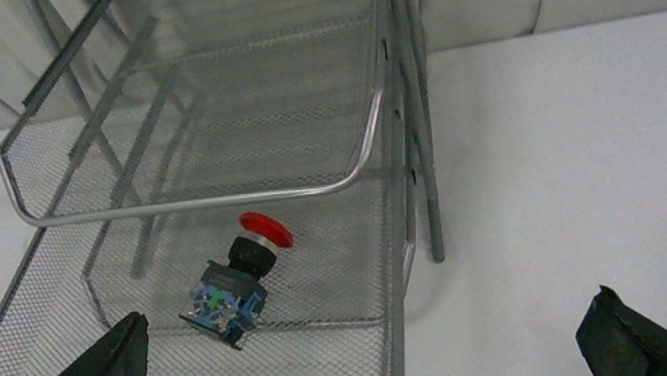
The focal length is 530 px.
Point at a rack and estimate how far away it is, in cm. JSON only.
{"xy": [211, 54], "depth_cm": 52.2}
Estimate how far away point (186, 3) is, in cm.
52.7
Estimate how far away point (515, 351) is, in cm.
36.2
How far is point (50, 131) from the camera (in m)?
0.402
